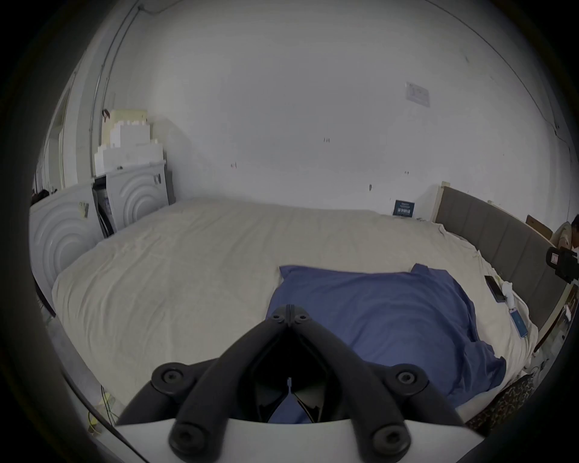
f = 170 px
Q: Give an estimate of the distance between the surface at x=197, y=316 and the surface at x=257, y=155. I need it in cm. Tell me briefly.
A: It comes to 106.7 cm.
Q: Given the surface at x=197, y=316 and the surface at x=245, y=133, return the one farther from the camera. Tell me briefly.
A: It would be the surface at x=245, y=133.
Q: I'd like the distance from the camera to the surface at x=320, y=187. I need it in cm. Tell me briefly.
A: I'd estimate 114.6 cm.
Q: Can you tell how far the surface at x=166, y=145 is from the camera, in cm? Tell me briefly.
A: 112.1 cm from the camera.
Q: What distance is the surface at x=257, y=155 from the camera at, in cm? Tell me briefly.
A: Roughly 110.4 cm from the viewpoint.
